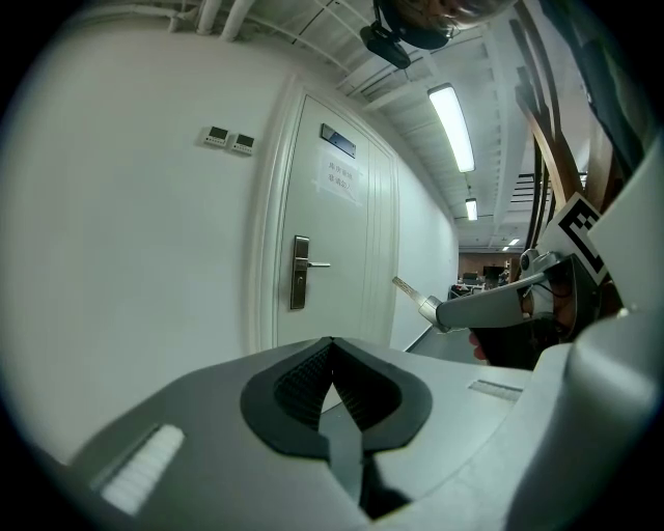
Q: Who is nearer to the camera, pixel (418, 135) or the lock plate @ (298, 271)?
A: The lock plate @ (298, 271).
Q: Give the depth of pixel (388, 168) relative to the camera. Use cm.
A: 116.7 centimeters.
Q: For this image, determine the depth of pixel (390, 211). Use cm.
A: 118.2 centimeters.
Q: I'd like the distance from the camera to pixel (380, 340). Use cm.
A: 117.3 centimeters.
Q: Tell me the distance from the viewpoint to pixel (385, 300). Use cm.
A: 117.7 centimeters.
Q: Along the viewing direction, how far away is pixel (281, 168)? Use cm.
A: 58.8 centimeters.
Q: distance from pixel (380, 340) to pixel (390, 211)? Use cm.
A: 105.7 centimeters.
